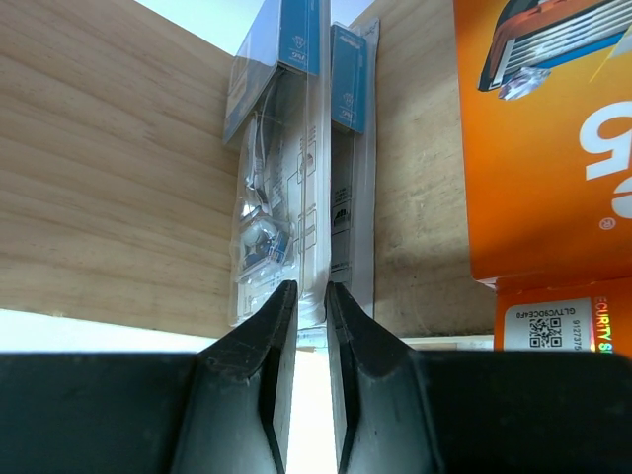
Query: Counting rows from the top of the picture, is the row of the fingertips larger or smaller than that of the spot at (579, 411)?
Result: smaller
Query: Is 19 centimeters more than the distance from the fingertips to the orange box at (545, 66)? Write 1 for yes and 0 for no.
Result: 1
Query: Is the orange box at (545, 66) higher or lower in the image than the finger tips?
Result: higher
